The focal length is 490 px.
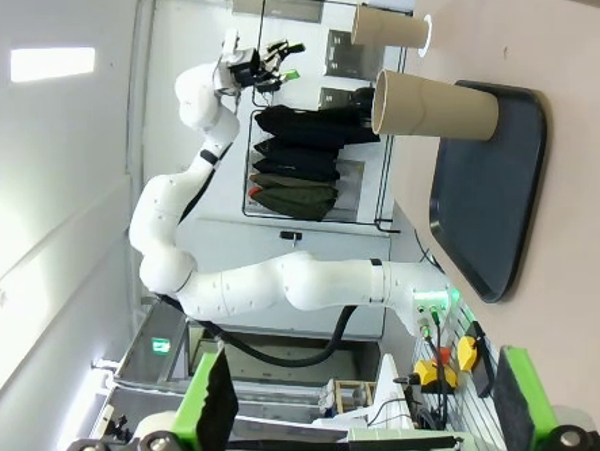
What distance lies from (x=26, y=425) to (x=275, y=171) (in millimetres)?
2930

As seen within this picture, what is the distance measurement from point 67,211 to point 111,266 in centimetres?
107.4

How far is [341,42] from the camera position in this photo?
4086 mm

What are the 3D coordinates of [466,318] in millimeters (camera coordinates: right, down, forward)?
(350, 200, 987)

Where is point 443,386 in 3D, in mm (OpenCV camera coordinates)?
(310, 356, 1007)

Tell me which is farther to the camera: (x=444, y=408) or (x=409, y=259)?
(x=409, y=259)

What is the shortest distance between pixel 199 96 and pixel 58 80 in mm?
2157

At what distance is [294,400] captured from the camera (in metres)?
3.926

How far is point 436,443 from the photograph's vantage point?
798 millimetres

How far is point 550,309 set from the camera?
44.5cm

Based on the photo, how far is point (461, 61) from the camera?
76.2 centimetres

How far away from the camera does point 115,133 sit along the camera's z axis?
3.731 metres

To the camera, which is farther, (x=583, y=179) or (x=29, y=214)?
(x=29, y=214)

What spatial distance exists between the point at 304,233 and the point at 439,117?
13.371 ft

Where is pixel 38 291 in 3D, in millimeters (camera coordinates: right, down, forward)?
(-1589, 396, 2673)

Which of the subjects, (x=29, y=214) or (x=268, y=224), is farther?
(x=268, y=224)

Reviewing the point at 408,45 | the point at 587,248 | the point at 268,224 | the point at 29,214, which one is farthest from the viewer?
the point at 268,224

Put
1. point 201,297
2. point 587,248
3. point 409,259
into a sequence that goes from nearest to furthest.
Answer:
point 587,248
point 201,297
point 409,259

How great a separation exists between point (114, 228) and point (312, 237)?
183.7 cm

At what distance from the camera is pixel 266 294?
1102 millimetres

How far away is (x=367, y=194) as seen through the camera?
4.588 m

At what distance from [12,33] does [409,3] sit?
122.83 inches

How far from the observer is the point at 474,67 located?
70.0cm
